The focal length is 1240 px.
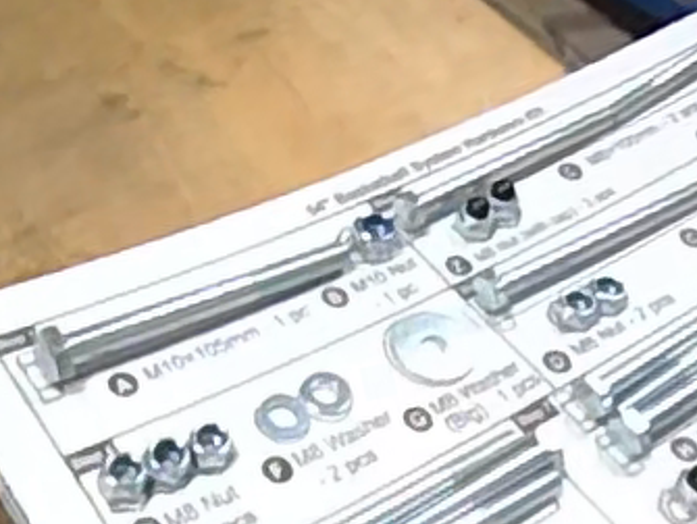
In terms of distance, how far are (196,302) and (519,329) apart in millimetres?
106

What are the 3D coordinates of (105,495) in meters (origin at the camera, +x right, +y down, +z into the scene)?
(-0.066, 0.063, 0.334)

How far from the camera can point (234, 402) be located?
0.369 metres

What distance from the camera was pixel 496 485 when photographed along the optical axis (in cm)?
36.1

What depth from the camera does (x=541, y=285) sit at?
42.5 cm

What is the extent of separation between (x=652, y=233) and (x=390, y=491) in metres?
0.153

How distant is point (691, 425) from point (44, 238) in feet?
1.014

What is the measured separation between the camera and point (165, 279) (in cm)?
39.7

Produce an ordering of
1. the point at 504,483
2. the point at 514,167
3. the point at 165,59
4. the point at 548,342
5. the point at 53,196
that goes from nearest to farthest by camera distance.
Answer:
the point at 504,483
the point at 548,342
the point at 514,167
the point at 53,196
the point at 165,59

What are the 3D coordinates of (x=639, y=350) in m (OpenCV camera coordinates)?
(0.093, 0.028, 0.408)

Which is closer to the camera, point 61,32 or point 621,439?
point 621,439

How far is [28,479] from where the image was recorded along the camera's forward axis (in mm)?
331

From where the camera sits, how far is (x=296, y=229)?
42.7 centimetres

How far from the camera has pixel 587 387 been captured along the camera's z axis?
15.56 inches

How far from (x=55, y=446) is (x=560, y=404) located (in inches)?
6.10

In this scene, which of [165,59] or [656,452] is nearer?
[656,452]

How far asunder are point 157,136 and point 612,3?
4.796 ft

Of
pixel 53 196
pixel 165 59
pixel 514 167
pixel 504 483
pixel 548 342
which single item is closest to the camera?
pixel 504 483

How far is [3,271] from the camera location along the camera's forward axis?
552 millimetres

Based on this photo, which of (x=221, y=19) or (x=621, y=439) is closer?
(x=621, y=439)

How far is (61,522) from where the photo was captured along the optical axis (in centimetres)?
32.4

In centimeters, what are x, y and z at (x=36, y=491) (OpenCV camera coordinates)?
(-8.3, 6.2, 32.9)

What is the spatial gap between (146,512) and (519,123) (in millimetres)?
228
